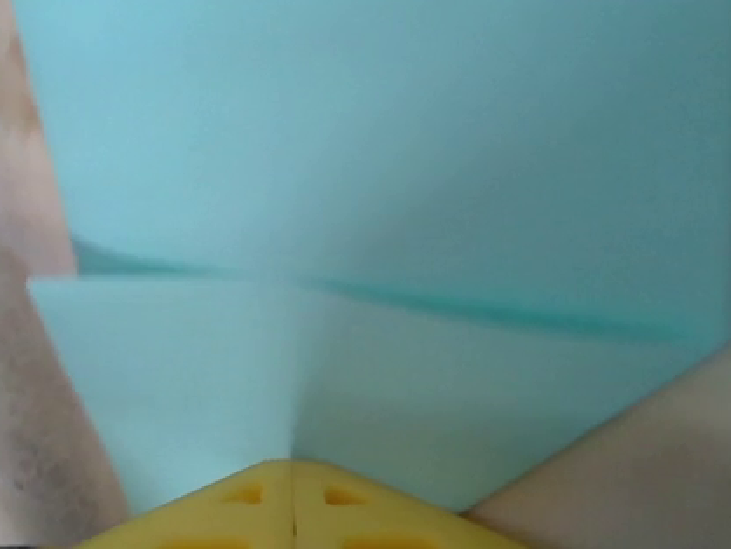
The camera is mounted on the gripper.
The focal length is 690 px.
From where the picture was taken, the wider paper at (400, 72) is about 6.4 cm away.
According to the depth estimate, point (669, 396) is 5.9 cm from the camera.
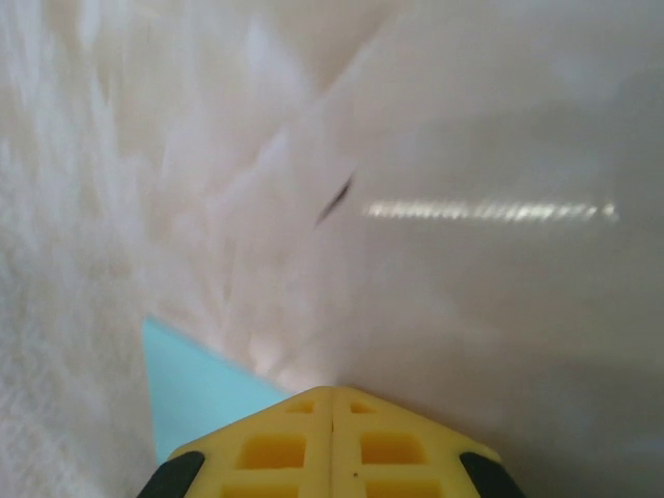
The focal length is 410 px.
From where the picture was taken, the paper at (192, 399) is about 13.3 cm away.
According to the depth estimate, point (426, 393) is 7.7 cm from the camera.
